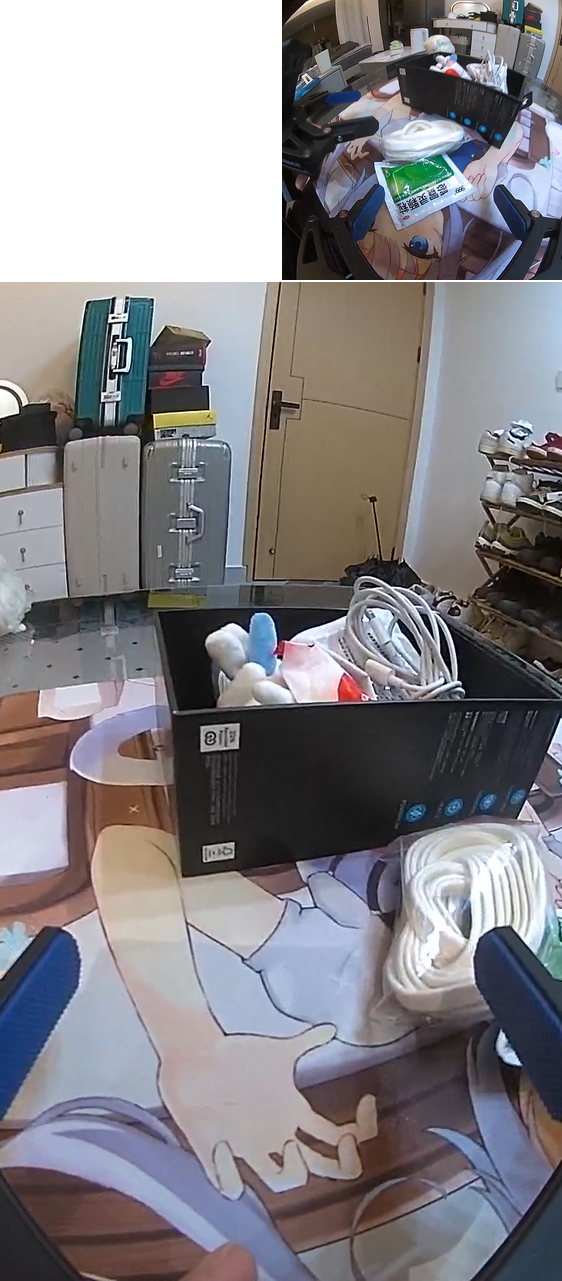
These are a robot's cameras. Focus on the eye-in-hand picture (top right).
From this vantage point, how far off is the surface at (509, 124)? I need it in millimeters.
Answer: 118 millimeters
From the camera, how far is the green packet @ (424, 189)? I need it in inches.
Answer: 4.7 inches
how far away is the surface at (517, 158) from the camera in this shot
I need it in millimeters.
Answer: 136 millimeters
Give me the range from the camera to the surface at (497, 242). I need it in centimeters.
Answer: 7.9 centimeters
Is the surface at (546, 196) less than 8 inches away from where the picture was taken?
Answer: yes
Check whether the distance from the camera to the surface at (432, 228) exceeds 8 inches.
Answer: no
